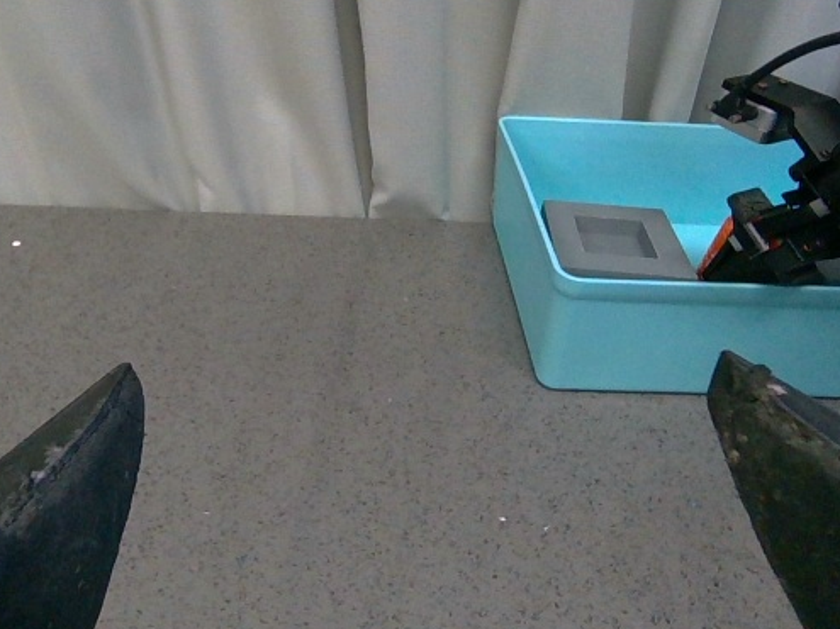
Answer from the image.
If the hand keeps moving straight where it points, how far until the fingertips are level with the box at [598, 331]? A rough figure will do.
approximately 11 in

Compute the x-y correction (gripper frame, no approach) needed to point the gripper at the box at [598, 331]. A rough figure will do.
6 in right, then 8 in down

